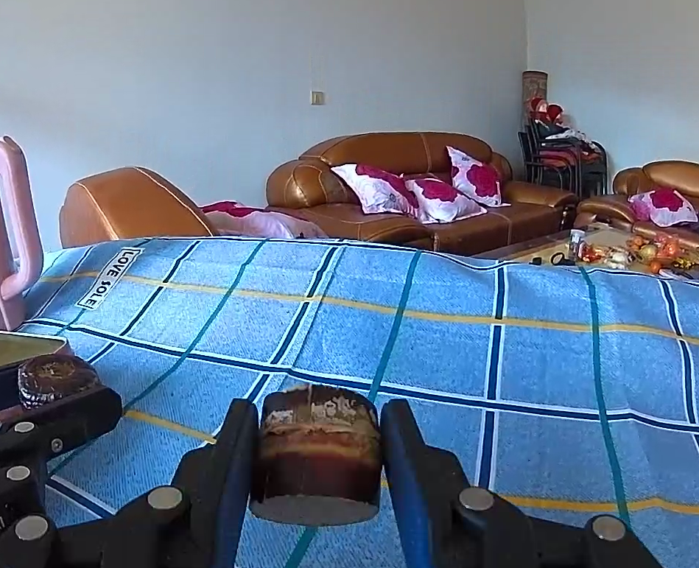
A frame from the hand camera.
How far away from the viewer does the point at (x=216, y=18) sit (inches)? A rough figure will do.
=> 85
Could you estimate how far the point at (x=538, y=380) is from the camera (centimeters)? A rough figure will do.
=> 29
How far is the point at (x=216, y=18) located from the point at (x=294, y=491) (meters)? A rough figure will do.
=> 2.69
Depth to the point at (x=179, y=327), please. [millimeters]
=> 370
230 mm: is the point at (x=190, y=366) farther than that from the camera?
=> Yes.
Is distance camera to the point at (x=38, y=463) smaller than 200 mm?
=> Yes.
